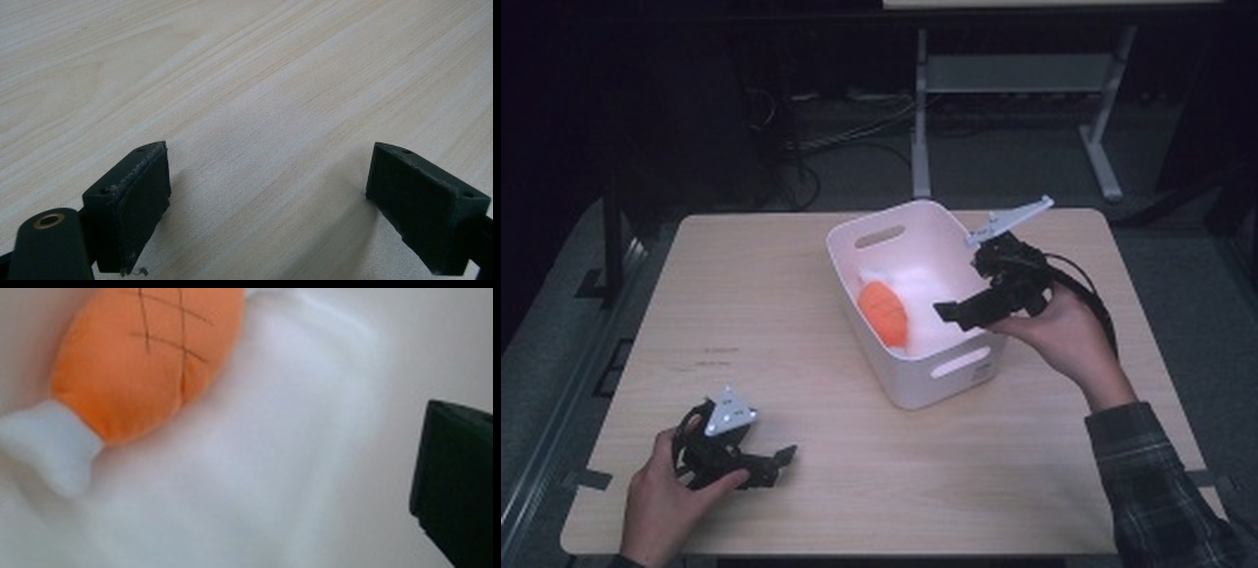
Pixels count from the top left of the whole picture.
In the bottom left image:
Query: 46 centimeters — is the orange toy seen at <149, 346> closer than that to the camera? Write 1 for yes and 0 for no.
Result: 1
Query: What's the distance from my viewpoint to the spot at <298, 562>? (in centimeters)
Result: approximately 27.4 centimeters
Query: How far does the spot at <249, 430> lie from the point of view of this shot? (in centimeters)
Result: approximately 29.7 centimeters
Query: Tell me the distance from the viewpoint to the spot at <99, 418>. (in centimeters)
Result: approximately 23.9 centimeters
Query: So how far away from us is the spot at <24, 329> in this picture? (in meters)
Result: approximately 0.222 meters
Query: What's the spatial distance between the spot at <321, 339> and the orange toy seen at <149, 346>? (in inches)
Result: approximately 4.9 inches
